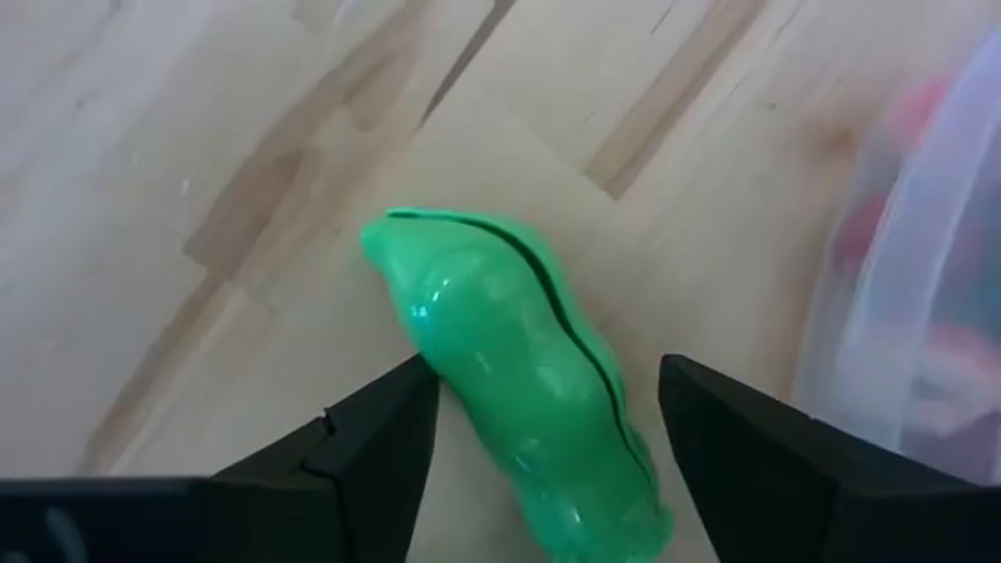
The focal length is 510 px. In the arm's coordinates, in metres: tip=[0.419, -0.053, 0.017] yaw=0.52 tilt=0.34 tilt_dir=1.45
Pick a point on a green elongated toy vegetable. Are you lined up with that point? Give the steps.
Green elongated toy vegetable: at (509, 343)
Going straight down, the gripper lands at: (551, 374)
Error right in the picture ≈ -0.011 m
Error up in the picture ≈ 0.009 m
Picture right, in the arm's axes = (cos(yaw), sin(yaw)) = (cos(0.52), sin(0.52)) = (0.868, 0.497)
Picture up, in the arm's axes = (-sin(yaw), cos(yaw)) = (-0.497, 0.868)
Move = error right × picture right + error up × picture up = -0.011 × (0.868, 0.497) + 0.009 × (-0.497, 0.868) = (-0.014, 0.002) m
Target = tip + move = (0.419, -0.053) + (-0.014, 0.002) = (0.405, -0.051) m
Distance to move = √((-0.014)² + 0.002²) = 0.014 m
Lined up (within 0.02 m)? 0.014 < 0.02, so yes
